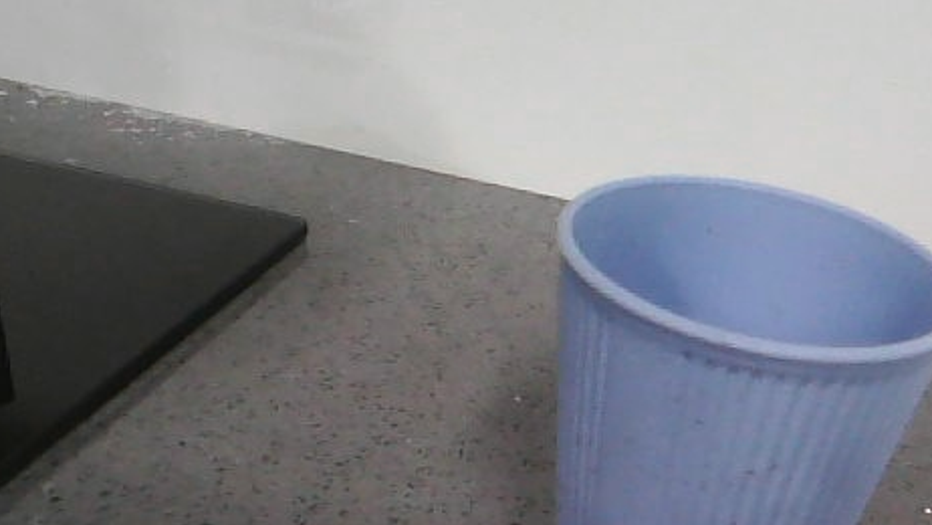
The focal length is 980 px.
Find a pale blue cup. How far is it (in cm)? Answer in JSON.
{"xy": [741, 455], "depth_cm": 16.7}
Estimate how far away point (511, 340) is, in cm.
36.3
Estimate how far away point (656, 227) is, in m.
0.21
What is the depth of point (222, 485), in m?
0.27
